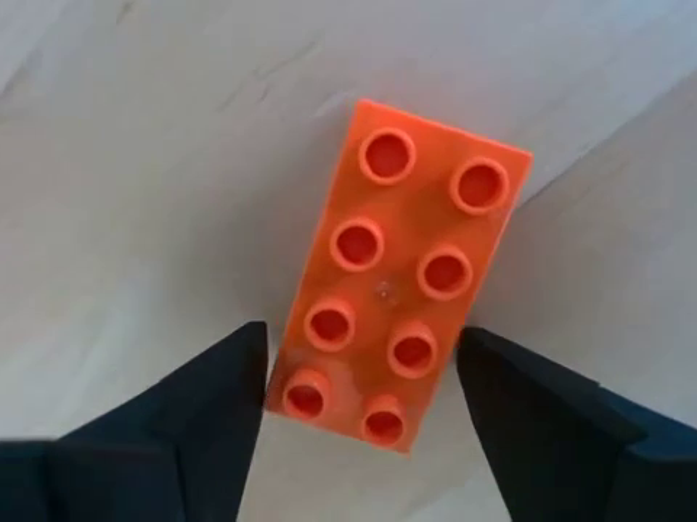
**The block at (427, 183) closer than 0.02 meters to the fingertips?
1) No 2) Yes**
1

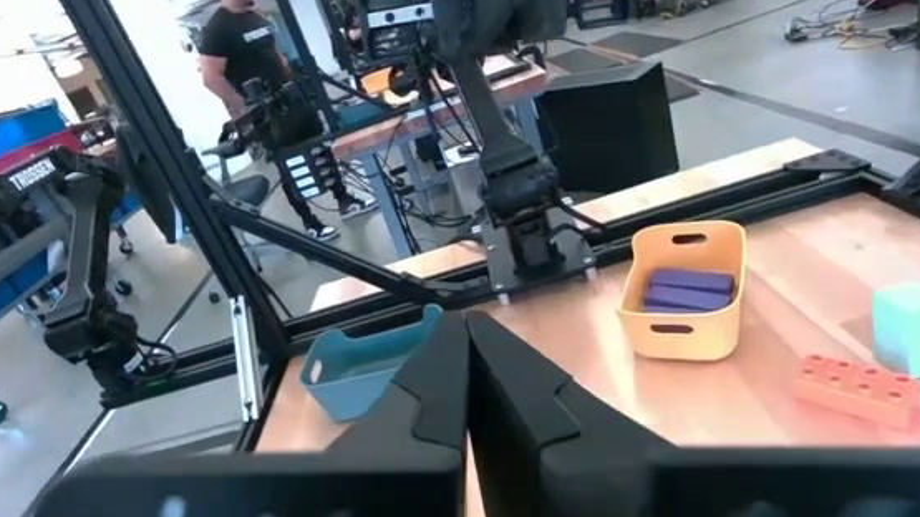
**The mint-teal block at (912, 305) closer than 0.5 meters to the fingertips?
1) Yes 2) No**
1

